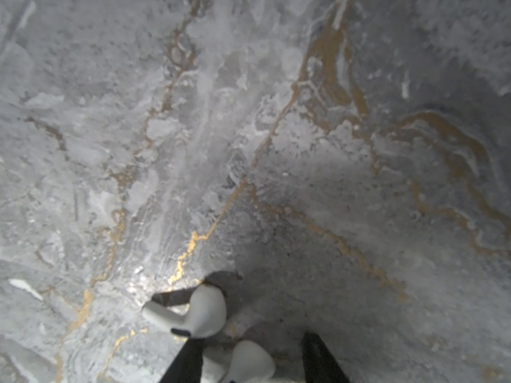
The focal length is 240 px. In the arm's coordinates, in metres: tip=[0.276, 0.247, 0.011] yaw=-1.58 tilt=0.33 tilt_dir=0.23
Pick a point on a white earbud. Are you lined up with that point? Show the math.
White earbud: pixel (203, 321)
Where the gripper would land: (249, 349)
Offset right in the picture ≈ -0.016 m
Offset up in the picture ≈ 0.015 m
Picture right, in the arm's axes = (cos(yaw), sin(yaw)) = (cos(-1.58), sin(-1.58)) = (-0.009, -1.000)
Picture up, in the arm's axes = (-sin(yaw), cos(yaw)) = (1.000, -0.009)
Move = offset right × picture right + offset up × picture up = -0.016 × (-0.009, -1.000) + 0.015 × (1.000, -0.009) = (0.015, 0.016) m
New position = tip + move = (0.276, 0.247) + (0.015, 0.016) = (0.291, 0.263) m
Distance to move = √(0.015² + 0.016²) = 0.022 m
Lined up (within 0.02 m)? 0.022 ≥ 0.02, so no
